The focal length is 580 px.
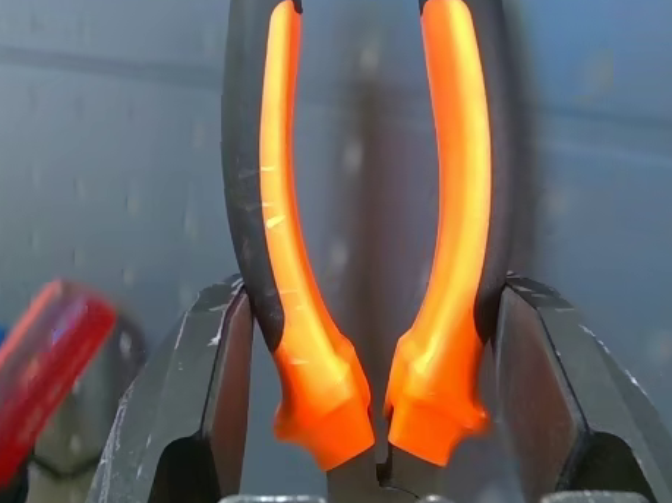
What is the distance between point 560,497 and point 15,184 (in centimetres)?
21.7

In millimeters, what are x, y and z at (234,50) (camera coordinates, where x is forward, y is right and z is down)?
(124, -21, -43)

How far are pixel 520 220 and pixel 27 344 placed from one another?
14.0cm

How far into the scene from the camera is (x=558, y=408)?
9.6cm

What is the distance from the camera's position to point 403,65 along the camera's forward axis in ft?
0.452

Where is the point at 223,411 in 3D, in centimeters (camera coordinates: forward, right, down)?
(9.7, -1.9, 2.7)

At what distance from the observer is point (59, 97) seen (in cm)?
19.9

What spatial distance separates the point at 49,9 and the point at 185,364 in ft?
0.514

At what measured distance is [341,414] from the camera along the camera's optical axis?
0.117 m

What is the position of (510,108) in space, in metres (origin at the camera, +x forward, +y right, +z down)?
(0.122, 0.036, -0.030)

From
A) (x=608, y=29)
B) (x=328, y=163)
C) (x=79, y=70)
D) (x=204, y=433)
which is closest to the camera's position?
(x=204, y=433)

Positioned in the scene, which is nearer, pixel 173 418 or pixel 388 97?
pixel 173 418

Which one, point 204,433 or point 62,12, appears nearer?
point 204,433

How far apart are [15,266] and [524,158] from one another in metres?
0.196

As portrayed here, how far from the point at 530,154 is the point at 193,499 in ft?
0.312

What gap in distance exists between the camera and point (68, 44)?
0.193m

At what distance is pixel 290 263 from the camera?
4.74 inches

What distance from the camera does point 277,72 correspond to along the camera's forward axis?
0.122 meters

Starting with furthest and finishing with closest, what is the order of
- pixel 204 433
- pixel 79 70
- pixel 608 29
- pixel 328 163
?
pixel 79 70 → pixel 328 163 → pixel 608 29 → pixel 204 433

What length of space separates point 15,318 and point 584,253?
0.212 metres

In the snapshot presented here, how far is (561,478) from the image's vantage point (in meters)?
0.093

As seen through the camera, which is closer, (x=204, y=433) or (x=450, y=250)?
(x=204, y=433)

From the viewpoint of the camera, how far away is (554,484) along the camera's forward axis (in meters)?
0.095
